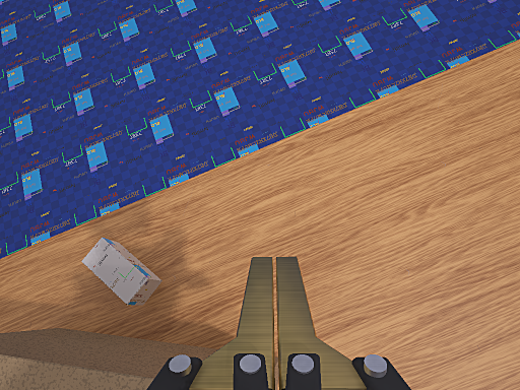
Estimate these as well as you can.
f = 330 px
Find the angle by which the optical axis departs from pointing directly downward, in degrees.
20 deg

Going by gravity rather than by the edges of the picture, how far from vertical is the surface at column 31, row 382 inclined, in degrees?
90 deg

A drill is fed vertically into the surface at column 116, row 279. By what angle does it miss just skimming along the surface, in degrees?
90 deg

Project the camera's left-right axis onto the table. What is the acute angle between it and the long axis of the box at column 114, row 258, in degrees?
37 deg

